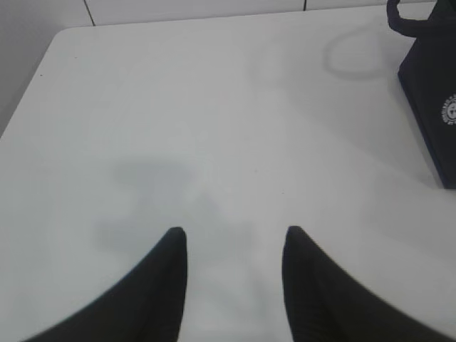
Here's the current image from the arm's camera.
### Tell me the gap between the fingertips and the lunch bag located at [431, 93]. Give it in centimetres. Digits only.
42.0

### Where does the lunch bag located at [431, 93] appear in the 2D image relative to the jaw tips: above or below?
above

